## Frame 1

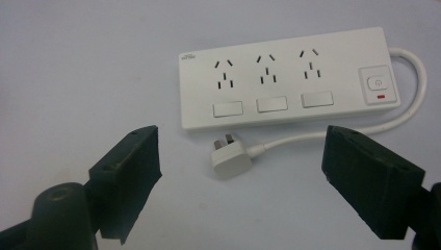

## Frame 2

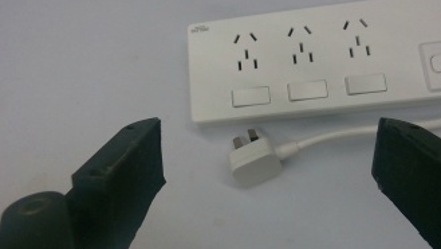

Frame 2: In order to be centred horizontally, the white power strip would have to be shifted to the left.
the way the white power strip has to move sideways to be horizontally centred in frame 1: left.
